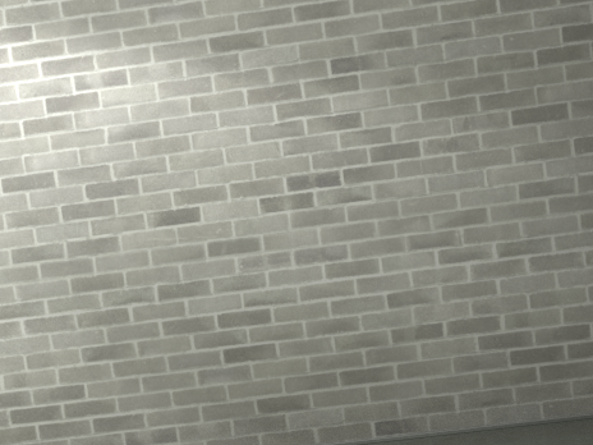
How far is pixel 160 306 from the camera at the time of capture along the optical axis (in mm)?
5442

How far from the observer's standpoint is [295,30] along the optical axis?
533 centimetres

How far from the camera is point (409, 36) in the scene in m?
5.36

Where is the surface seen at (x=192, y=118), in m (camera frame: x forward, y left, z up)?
(5.35, 0.49, 0.49)

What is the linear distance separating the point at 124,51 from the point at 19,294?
1278mm

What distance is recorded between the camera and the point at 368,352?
18.1ft

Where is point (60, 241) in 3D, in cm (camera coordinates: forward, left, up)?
(538, 113, -9)

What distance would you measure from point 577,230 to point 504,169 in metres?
0.45

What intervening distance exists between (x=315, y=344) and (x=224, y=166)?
0.96 metres

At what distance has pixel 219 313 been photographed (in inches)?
215

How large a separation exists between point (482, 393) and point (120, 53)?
2.37 metres

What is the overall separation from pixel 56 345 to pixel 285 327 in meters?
1.11

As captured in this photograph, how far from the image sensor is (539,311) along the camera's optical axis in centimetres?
554

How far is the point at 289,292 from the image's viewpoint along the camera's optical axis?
17.9ft

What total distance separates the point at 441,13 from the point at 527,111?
609 mm

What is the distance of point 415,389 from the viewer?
5.55 metres

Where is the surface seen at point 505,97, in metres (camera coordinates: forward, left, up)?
(5.42, -0.97, 0.58)

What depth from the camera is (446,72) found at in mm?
5388
